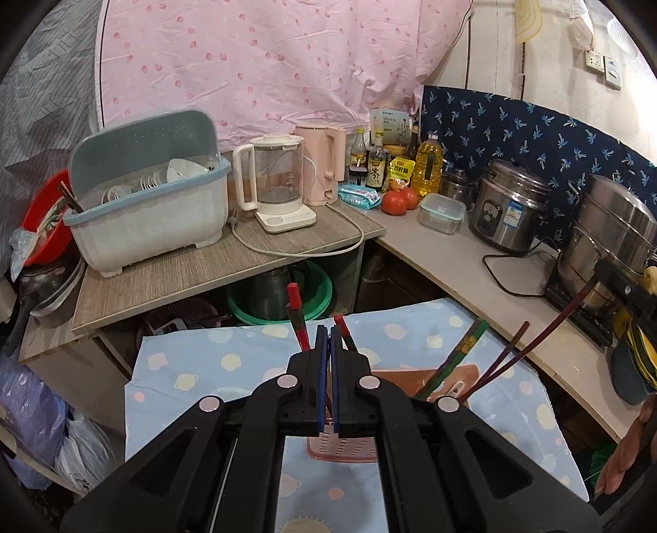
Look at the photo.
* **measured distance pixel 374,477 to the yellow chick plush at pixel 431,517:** Yellow chick plush not found
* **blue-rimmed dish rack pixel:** 152,205
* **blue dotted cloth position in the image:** 197,369
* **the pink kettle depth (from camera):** 68 cm
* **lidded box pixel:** 442,211
